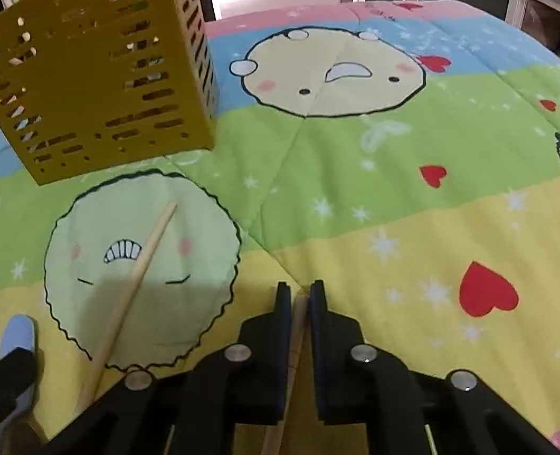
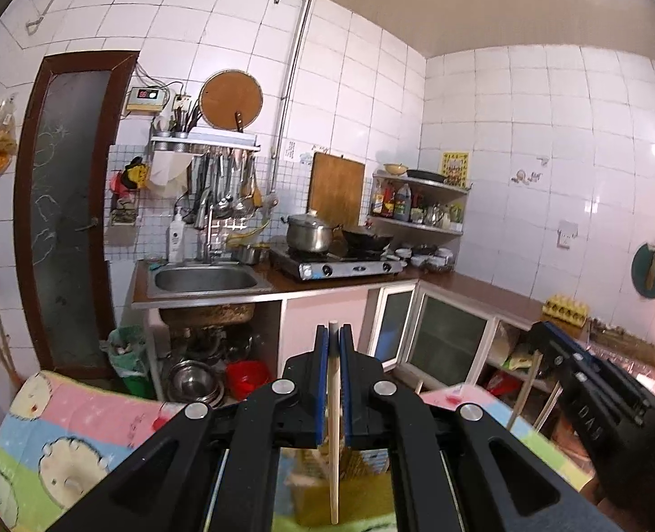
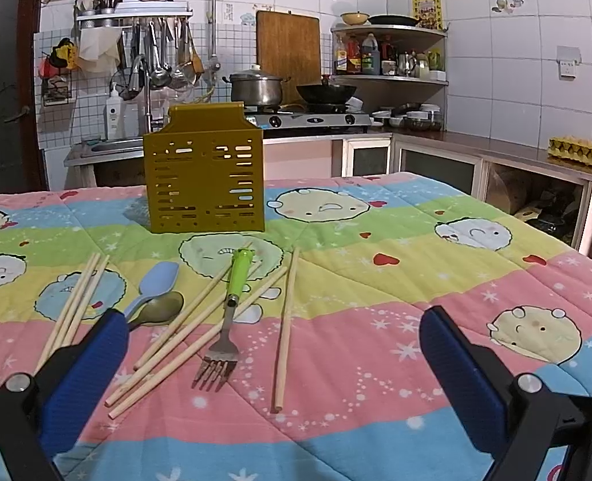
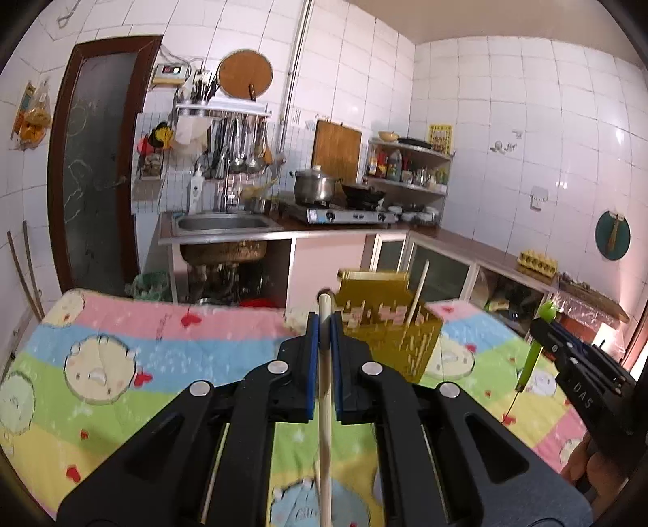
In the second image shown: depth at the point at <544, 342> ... 5.5 in.
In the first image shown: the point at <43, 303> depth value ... 5.4 in.
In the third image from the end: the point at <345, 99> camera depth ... 66.9 in.
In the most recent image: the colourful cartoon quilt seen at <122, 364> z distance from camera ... 10.2 in.
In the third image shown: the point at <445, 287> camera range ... 12.0 in.
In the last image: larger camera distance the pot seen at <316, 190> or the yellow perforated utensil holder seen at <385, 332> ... The pot.
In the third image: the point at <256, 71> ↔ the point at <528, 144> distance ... 59.5 in.
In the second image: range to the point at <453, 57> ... 71.1 in.
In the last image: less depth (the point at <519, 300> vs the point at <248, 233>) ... The point at <248, 233>.
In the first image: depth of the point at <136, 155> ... 7.6 in.
